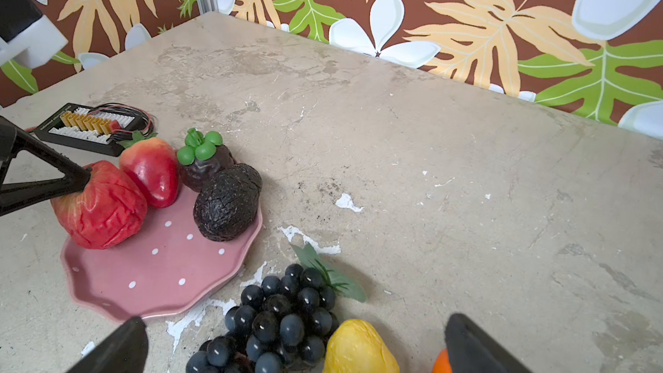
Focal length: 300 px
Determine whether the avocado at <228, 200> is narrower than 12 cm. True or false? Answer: true
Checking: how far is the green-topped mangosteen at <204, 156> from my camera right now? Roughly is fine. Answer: 31 cm
